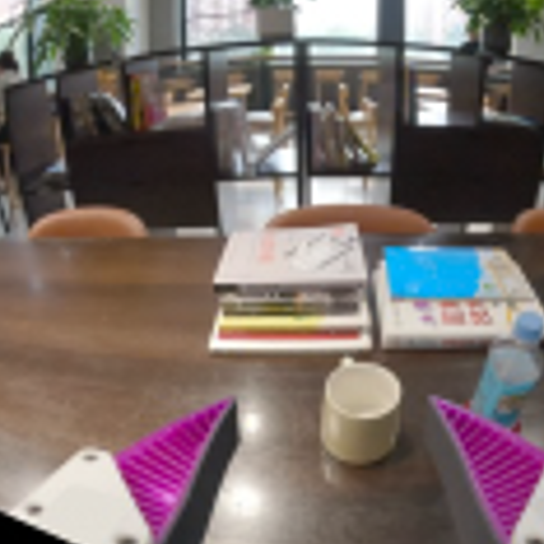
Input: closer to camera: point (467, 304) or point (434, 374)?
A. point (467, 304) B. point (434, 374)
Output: B
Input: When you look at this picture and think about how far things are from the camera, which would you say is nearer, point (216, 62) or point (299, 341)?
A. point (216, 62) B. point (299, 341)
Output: B
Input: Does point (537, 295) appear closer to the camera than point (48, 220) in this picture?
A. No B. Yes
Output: B
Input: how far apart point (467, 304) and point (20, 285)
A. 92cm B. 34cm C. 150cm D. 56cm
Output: A
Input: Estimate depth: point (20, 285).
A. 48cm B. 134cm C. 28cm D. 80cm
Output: D
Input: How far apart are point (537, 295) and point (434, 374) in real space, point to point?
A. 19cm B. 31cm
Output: B
